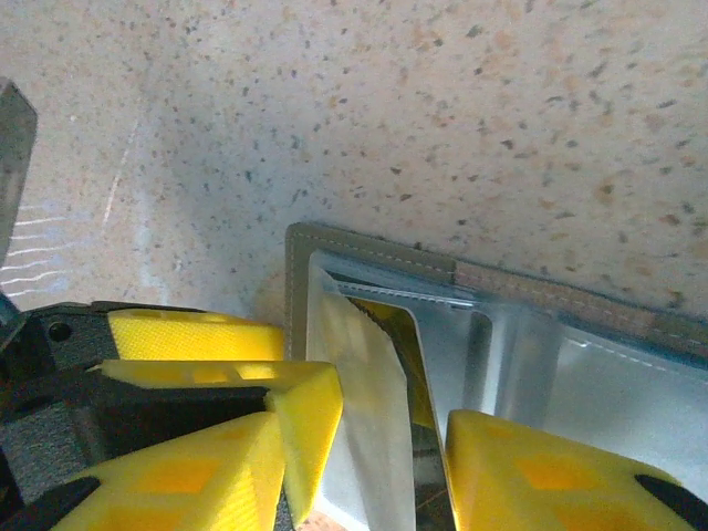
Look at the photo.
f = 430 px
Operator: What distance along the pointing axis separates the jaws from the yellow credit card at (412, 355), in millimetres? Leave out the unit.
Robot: 27
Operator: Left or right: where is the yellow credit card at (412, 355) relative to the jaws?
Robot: right
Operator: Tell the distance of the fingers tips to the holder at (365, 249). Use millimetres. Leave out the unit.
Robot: 56
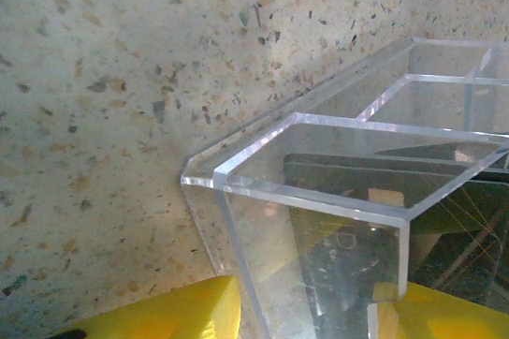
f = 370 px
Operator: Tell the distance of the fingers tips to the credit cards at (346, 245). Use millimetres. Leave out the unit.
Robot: 29
